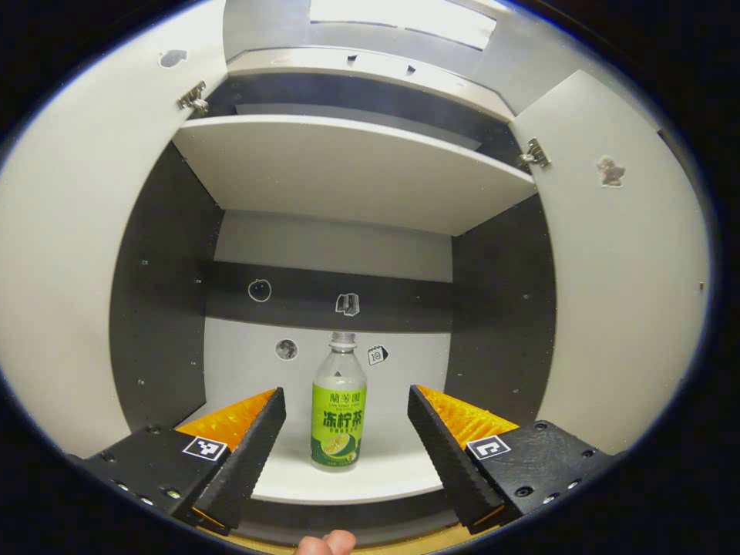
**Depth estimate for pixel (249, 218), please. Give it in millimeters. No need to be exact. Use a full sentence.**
From the viewpoint of this photo, pixel (249, 218) is 419 mm away.

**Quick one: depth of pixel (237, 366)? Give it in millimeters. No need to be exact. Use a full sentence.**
Pixel (237, 366) lies at roughly 385 mm from the camera.

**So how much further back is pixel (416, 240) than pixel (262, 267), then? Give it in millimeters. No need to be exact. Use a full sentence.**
The front-to-back separation from pixel (262, 267) back to pixel (416, 240) is 92 mm.

